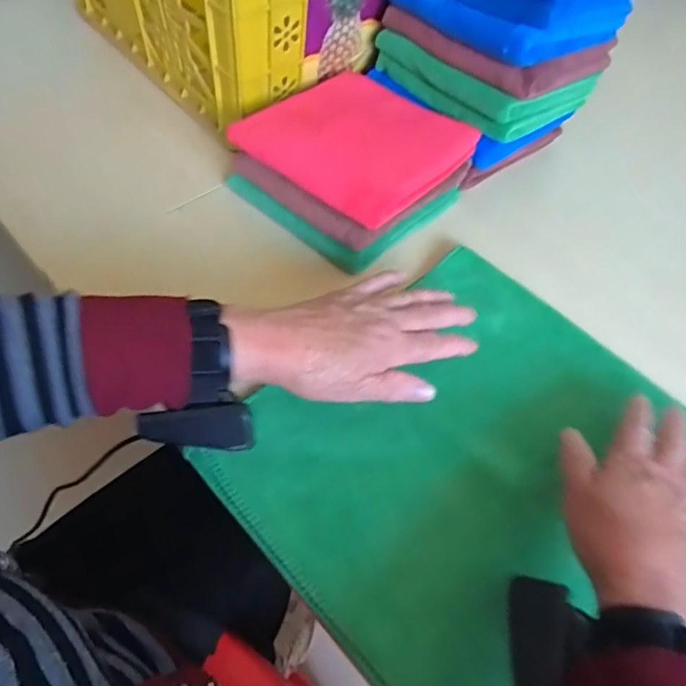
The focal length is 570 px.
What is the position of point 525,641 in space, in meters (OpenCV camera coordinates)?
(0.095, 0.156, 0.301)

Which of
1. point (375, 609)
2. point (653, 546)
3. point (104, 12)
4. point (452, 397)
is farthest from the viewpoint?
point (104, 12)

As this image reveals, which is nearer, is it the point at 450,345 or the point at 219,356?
the point at 219,356

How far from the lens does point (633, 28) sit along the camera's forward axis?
77.1 centimetres

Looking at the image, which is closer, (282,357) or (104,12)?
(282,357)

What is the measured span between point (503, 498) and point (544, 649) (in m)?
0.117

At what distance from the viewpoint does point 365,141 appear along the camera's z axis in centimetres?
51.8

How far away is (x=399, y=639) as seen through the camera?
0.337 m

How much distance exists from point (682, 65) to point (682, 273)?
383 mm

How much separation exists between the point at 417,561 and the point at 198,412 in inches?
6.58

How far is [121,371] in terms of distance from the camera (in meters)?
0.342

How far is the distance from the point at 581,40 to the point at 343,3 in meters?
0.232

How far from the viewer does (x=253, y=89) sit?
0.566 meters

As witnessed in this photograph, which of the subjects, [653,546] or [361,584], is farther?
[361,584]

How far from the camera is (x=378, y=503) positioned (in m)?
0.387

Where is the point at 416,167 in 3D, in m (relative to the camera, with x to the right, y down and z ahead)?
(0.064, -0.152, 0.503)

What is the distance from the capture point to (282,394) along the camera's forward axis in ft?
1.413

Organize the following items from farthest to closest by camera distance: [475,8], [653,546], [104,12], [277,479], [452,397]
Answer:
[104,12] > [475,8] > [452,397] > [277,479] > [653,546]

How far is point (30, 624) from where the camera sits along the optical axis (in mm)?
220

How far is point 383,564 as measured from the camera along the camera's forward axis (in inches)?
14.20

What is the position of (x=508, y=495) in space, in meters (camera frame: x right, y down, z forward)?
(0.115, 0.106, 0.401)

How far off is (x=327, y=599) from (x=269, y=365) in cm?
14.8

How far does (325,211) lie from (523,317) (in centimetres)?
19.4
